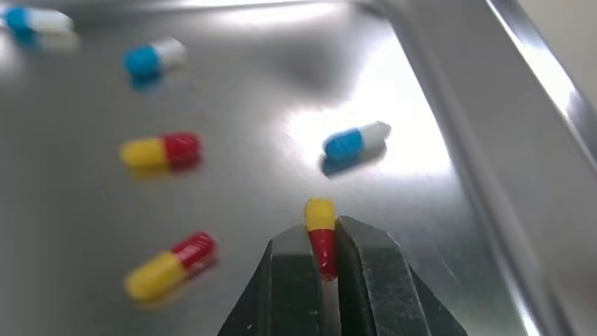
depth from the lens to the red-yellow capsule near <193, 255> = 11.3 cm.
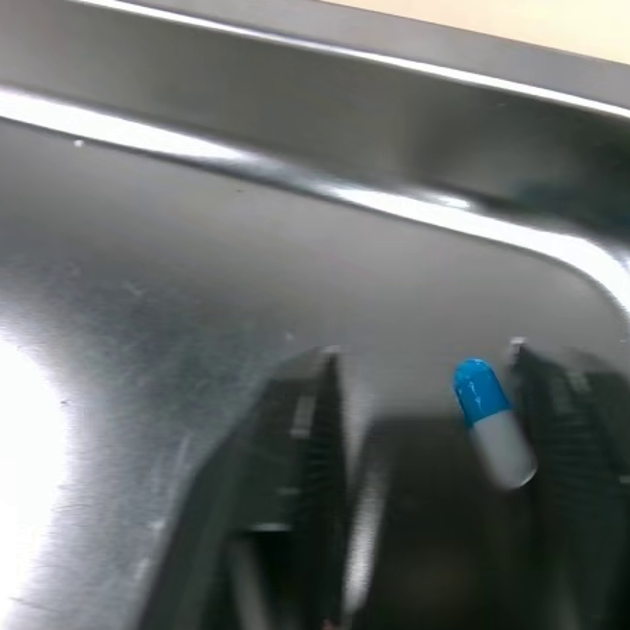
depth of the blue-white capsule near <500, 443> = 9.2 cm.
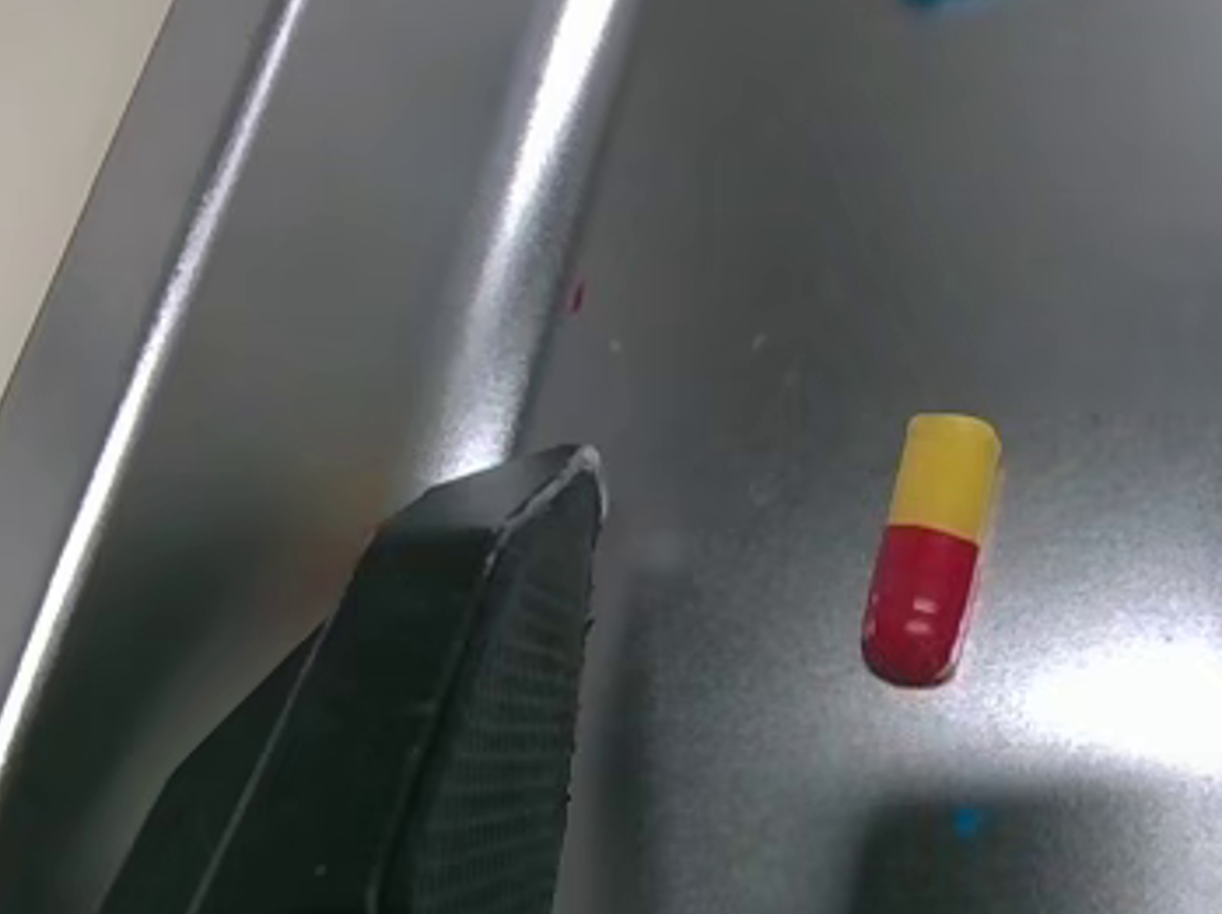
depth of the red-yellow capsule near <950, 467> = 10.4 cm.
